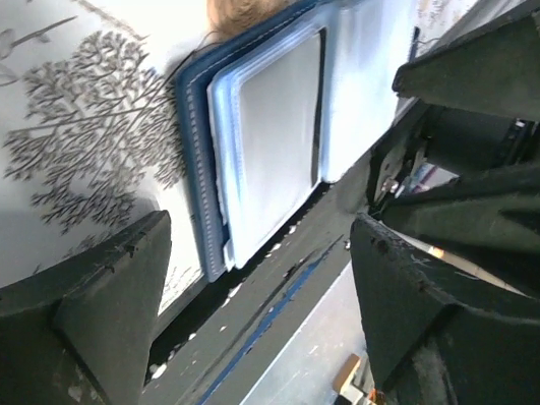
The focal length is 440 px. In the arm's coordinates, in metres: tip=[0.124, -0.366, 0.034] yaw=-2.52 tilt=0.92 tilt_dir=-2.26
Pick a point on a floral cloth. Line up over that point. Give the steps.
Floral cloth: pixel (17, 23)
Going straight down, the gripper lands at: (206, 193)
Error right in the image ~ -0.044 m
Error up in the image ~ 0.074 m
Image right, in the arm's axes = (cos(yaw), sin(yaw)) = (cos(-2.52), sin(-2.52)) = (-0.813, -0.582)
Image up, in the arm's axes = (-sin(yaw), cos(yaw)) = (0.582, -0.813)
Move = error right * image right + error up * image up = -0.044 * (-0.813, -0.582) + 0.074 * (0.582, -0.813) = (0.079, -0.035) m
New position = tip + move = (0.124, -0.366) + (0.079, -0.035) = (0.203, -0.401) m
Length of the move = sqrt(0.079**2 + (-0.035)**2) = 0.086 m
Lined up before the move (within 0.02 m)? 0.086 >= 0.02, so no
